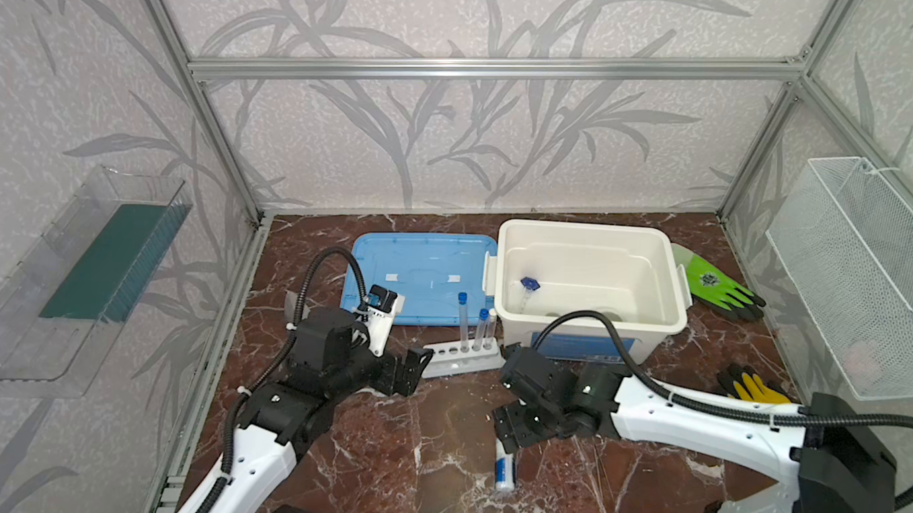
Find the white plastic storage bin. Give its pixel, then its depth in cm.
(540, 271), 108.7 cm
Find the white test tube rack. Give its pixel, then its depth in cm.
(460, 357), 94.7 cm
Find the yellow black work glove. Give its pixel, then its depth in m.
(739, 381), 0.929 m
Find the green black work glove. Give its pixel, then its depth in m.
(707, 282), 1.094 m
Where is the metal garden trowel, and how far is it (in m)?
(290, 296), 1.108 m
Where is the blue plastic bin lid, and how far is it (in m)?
(431, 271), 1.120 m
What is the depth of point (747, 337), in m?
1.02
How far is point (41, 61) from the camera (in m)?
0.67
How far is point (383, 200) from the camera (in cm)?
127.2
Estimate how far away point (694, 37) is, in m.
0.96
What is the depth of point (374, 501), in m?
0.82
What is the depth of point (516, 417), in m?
0.73
